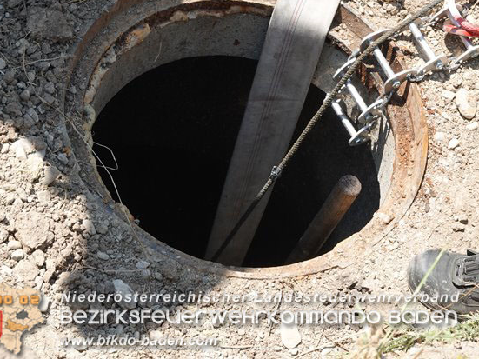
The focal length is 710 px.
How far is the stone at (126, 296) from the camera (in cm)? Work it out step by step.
Endpoints: (122, 280), (122, 308)
Physical size ≈ 9.5 cm
Size in the image = 308 - 280 = 28 px
Depth = focal length * physical size / size in the image = 710 * 9.5 / 28 = 240.9 cm
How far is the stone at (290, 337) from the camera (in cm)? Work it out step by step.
Endpoints: (290, 324), (290, 349)
Physical size ≈ 8.5 cm
Size in the image = 349 - 324 = 25 px
Depth = focal length * physical size / size in the image = 710 * 8.5 / 25 = 241.4 cm
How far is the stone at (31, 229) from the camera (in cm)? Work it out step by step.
Endpoints: (31, 211), (31, 251)
Physical size ≈ 13.7 cm
Size in the image = 251 - 211 = 40 px
Depth = focal length * physical size / size in the image = 710 * 13.7 / 40 = 243.2 cm
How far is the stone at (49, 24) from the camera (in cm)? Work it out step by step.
Endpoints: (25, 24), (72, 24)
Physical size ≈ 18.3 cm
Size in the image = 72 - 25 = 47 px
Depth = focal length * physical size / size in the image = 710 * 18.3 / 47 = 276.4 cm
